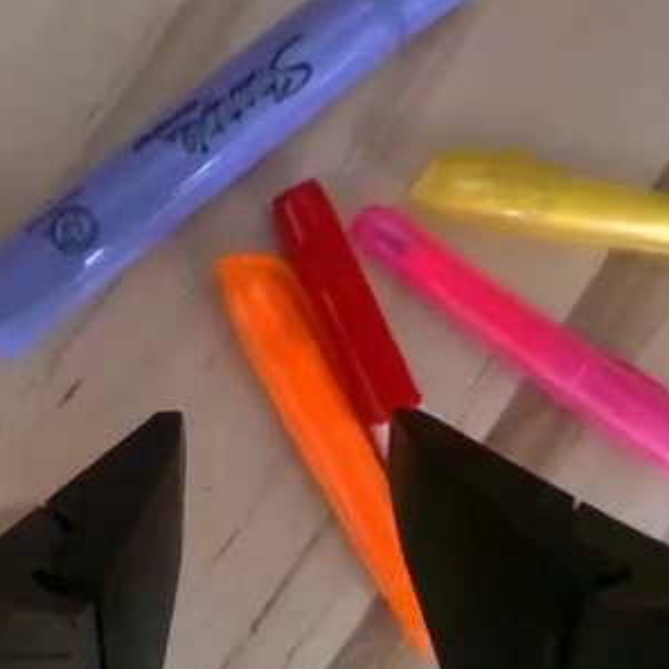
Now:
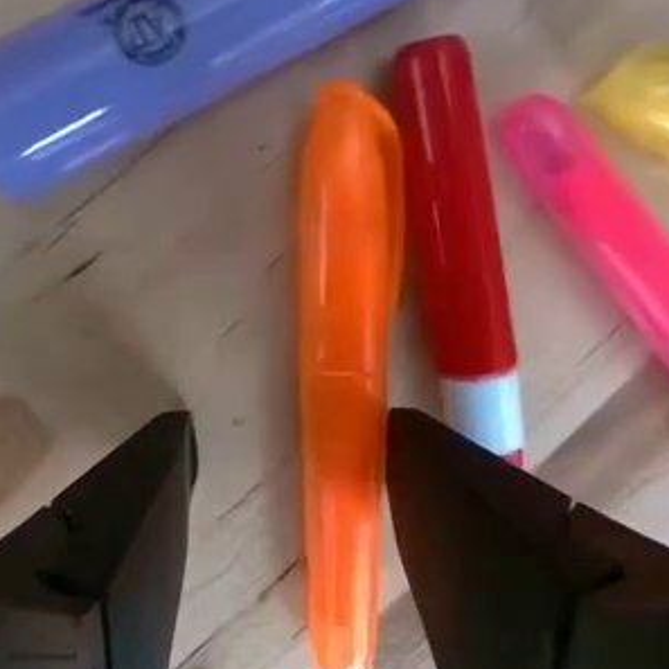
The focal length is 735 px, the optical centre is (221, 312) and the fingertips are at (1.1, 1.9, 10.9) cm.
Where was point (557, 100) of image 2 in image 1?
[387, 206]
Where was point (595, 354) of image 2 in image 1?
[479, 382]
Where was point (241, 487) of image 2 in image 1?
[226, 529]
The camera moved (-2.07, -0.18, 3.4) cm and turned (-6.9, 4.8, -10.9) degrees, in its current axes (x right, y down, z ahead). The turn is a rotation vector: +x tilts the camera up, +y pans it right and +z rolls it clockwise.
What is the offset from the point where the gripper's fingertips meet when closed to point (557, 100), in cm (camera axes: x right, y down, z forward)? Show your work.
Same point in image 1: (387, 206)
Lens distortion: small
Corrected for the turn = (387, 206) rotated by (6.9, -4.8, 10.9) degrees = (352, 145)
Shift in x = 352 − 557 = -205 px
Pixels from centre = 352 − 221 = 131 px
Depth = (focal length × move right − pixels from centre × move ahead) / shift = (735 × (-2.07) − 131 × 3.4) / (-205) = (-1521.45 − 445.4) / (-205) = -1966.85 / (-205) = 9.6 cm
Right of the camera = (x − centre x) × depth / focal length = (557 − 221) × 9.6 / 735 = 4.4 cm
Down from the camera = (y − centre y) × depth / focal length = (100 − 312) × 9.6 / 735 = -2.8 cm
From the fingertips = (right, down, depth) − fingertips = (4.4, -2.8, 9.6) − (1.1, 1.9, 10.9) = (3.3, -4.7, -1.3) cm
Between the fingers? no
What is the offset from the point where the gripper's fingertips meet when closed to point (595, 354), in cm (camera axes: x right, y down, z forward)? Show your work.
Same point in image 1: (479, 382)
Lens distortion: small
Corrected for the turn = (479, 382) rotated by (6.9, -4.8, 10.9) degrees = (401, 333)
Shift in x = 401 − 595 = -194 px
Pixels from centre = 401 − 221 = 180 px
Depth = (focal length × move right − pixels from centre × move ahead) / shift = (735 × (-2.07) − 180 × 3.4) / (-194) = (-1521.45 − 612) / (-194) = -2133.45 / (-194) = 11.0 cm
Right of the camera = (x − centre x) × depth / focal length = (595 − 221) × 11.0 / 735 = 5.6 cm
Down from the camera = (y − centre y) × depth / focal length = (354 − 312) × 11.0 / 735 = 0.6 cm
From the fingertips = (right, down, depth) − fingertips = (5.6, 0.6, 11.0) − (1.1, 1.9, 10.9) = (4.5, -1.3, 0.1) cm
Between the fingers? maybe
